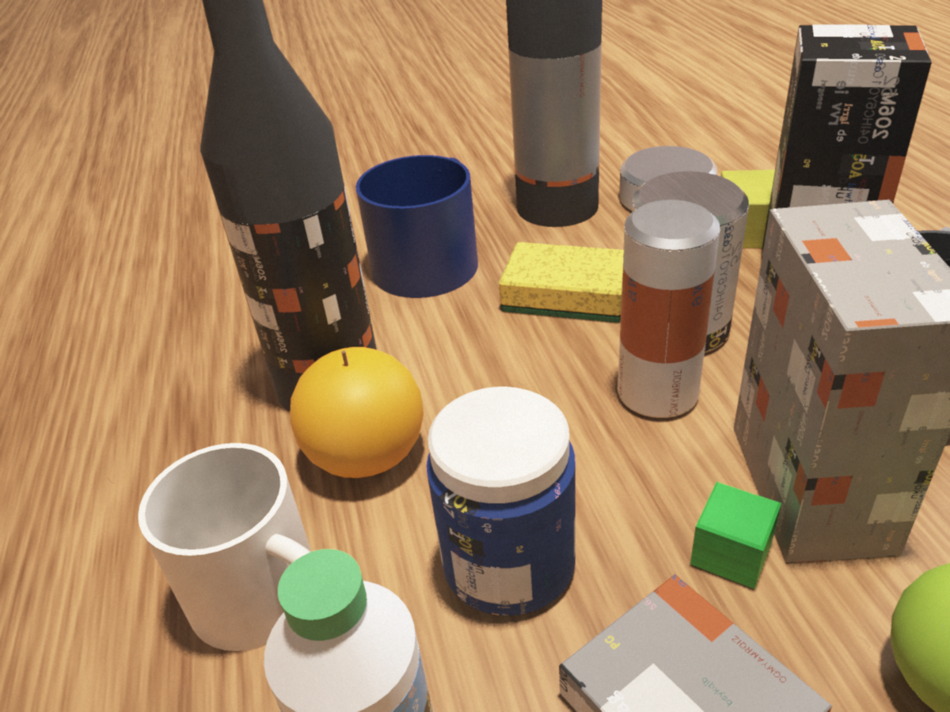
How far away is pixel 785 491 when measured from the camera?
423 mm

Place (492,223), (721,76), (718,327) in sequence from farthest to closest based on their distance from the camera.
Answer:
1. (721,76)
2. (492,223)
3. (718,327)

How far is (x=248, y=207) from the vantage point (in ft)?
1.488

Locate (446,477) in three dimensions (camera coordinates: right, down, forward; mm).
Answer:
(-13, 55, 369)

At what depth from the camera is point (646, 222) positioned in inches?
18.05

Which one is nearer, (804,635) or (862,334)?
(862,334)

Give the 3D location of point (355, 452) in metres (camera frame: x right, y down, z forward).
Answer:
(-0.069, 0.055, 0.463)

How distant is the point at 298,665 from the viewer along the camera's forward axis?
29.3 cm

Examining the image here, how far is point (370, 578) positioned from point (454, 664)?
2.81 inches

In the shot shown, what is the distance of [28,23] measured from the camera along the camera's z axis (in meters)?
1.411

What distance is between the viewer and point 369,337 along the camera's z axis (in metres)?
0.547

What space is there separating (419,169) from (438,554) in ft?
1.150

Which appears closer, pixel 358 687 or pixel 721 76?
pixel 358 687

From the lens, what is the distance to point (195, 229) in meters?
0.776

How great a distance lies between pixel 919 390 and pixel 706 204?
20.2cm

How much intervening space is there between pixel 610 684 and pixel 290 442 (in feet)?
0.879

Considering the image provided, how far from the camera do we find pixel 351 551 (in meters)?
0.461

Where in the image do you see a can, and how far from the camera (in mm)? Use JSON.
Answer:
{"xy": [665, 305], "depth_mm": 466}
